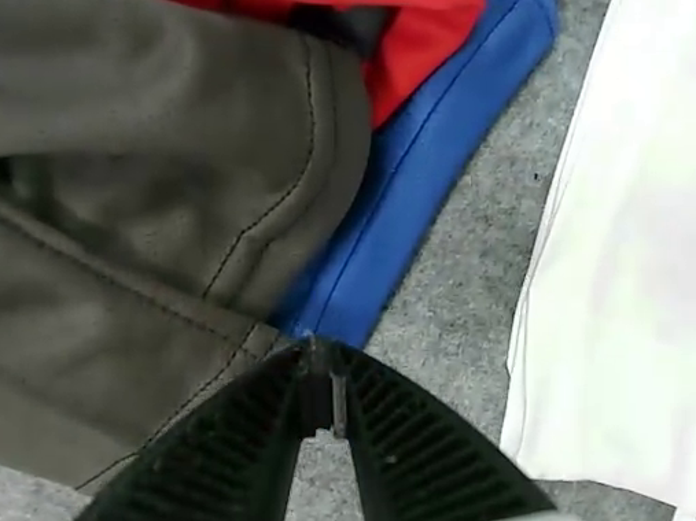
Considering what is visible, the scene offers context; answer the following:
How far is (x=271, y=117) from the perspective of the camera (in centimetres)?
13.1

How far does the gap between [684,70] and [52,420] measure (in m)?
0.18

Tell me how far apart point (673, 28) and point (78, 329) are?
16.7cm

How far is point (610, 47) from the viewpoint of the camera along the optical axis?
0.17m

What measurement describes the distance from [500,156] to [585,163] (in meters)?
0.02

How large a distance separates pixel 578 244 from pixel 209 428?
0.397 ft

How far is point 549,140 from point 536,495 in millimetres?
114

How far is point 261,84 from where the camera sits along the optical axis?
0.13 meters

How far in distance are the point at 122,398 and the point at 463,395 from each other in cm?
9.7

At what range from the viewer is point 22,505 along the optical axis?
0.21 meters

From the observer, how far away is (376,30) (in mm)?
153

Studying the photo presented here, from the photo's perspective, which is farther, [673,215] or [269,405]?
[673,215]

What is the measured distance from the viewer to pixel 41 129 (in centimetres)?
11.9

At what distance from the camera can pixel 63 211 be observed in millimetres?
137

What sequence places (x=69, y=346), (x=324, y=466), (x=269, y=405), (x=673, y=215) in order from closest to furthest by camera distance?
(x=269, y=405) → (x=69, y=346) → (x=673, y=215) → (x=324, y=466)

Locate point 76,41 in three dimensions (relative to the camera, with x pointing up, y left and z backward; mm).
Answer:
(40, 50, -116)

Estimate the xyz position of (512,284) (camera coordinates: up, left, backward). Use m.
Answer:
(-0.007, -0.048, -0.181)

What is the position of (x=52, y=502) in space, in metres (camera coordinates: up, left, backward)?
(-0.081, 0.098, -0.211)

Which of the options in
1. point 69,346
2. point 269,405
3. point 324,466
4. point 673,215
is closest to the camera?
point 269,405

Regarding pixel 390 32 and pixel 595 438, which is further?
pixel 595 438

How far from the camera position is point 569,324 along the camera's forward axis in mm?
182

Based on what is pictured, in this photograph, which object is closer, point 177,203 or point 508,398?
point 177,203

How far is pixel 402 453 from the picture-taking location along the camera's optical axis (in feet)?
0.32
